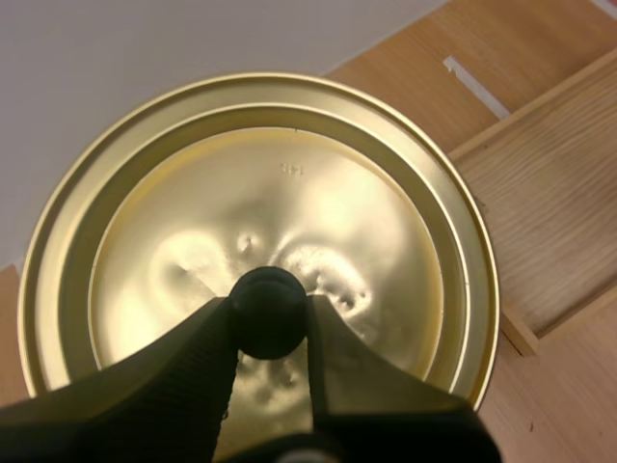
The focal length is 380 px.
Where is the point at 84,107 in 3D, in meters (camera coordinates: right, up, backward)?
(-0.236, 0.126, -0.380)

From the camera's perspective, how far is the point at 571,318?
10.41 inches

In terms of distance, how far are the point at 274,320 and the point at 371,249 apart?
0.175ft

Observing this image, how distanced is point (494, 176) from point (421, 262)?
0.680 ft

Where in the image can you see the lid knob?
[269,289]

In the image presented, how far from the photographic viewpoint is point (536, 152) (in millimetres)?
321

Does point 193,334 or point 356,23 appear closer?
point 193,334

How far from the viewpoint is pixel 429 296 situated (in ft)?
0.495

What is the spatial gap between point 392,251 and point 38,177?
0.365 meters

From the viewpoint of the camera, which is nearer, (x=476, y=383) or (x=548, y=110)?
(x=476, y=383)

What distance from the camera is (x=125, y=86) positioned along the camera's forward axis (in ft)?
1.260

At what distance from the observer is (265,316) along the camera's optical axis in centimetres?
11.9

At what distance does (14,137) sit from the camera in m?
0.374

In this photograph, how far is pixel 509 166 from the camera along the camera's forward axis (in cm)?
31.9

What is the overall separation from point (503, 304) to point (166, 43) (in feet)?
1.346

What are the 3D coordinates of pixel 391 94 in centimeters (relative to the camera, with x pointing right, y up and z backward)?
(7.4, 13.2, -36.2)

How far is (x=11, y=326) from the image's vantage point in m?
0.322
